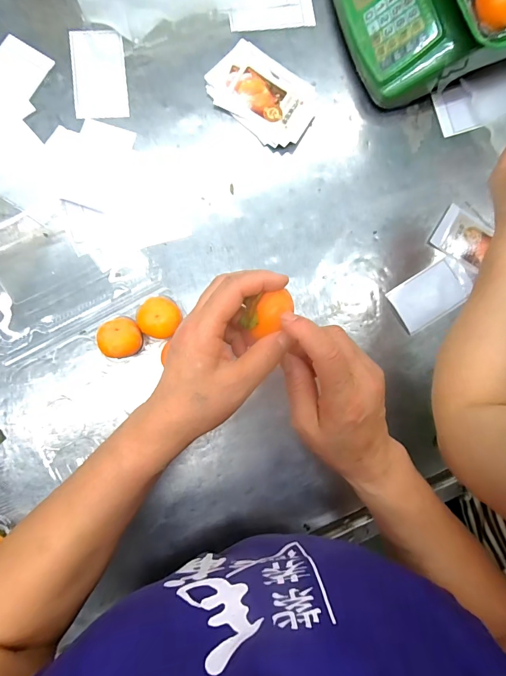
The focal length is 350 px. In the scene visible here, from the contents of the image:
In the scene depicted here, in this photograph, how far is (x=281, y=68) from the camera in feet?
1.598

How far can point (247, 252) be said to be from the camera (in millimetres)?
471

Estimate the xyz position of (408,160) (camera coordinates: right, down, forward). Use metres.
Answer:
(0.226, -0.257, 0.505)

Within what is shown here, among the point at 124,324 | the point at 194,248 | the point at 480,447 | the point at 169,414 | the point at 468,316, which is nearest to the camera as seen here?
the point at 169,414

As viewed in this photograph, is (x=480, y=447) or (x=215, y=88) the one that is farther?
(x=215, y=88)

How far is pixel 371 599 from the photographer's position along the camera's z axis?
0.222 meters

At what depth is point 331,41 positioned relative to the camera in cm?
50.4

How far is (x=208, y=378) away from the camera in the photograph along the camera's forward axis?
23.8 centimetres

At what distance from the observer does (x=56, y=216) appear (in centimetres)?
45.1

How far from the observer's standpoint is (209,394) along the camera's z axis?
239 millimetres

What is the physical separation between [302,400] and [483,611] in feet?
0.715

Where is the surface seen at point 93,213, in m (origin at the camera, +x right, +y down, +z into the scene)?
(-0.208, -0.162, 0.454)

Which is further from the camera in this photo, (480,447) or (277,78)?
(277,78)

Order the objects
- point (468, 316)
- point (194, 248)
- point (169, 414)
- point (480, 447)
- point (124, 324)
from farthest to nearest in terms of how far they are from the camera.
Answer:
point (194, 248), point (124, 324), point (468, 316), point (480, 447), point (169, 414)

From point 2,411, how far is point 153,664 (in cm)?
35.8

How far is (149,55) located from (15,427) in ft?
1.697

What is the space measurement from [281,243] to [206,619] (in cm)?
40.8

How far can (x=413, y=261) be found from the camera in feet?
1.620

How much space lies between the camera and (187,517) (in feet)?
1.452

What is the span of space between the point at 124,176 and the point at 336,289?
0.321 meters

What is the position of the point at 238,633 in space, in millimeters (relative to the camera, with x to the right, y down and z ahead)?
(-9, 172, 203)

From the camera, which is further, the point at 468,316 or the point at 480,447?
the point at 468,316

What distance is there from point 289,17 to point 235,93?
15.0 cm
